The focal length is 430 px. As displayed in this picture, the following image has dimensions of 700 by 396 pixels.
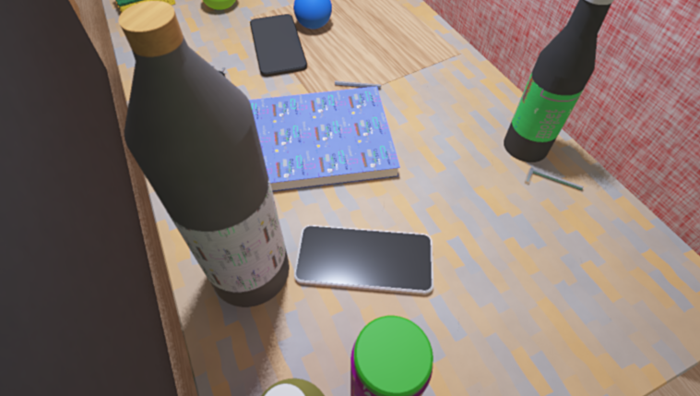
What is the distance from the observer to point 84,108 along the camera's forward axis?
1.11 m

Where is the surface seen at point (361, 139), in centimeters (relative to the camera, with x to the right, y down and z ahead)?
(1.5, -7.8, 57.8)

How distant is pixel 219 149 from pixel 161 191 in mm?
60

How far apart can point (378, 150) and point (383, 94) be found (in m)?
0.13

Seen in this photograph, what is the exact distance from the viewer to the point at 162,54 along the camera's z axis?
23.9 centimetres

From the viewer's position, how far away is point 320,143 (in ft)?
1.88

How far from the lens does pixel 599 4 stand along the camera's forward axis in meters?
0.41

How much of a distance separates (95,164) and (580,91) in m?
1.01

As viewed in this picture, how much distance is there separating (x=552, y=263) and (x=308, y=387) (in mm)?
321

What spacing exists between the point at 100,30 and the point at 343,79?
5.439 feet

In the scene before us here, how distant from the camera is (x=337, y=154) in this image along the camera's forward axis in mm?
563

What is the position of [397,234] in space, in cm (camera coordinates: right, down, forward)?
(5.5, 4.3, 50.4)

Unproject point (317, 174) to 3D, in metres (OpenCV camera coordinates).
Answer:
(-0.041, -0.030, 0.543)

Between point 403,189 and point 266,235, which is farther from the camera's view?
point 403,189

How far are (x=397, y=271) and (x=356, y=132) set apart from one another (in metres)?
0.21

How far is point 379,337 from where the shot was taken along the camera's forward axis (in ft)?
1.03

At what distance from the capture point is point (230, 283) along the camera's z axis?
413mm

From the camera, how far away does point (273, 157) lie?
56.0 cm

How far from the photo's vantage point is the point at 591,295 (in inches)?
18.51
